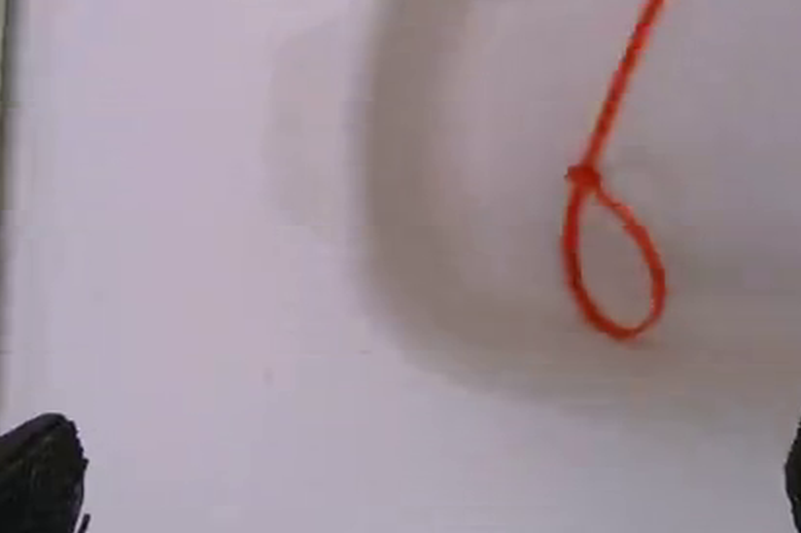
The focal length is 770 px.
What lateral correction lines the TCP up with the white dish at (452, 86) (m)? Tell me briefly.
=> 0.004 meters to the right, roughly.
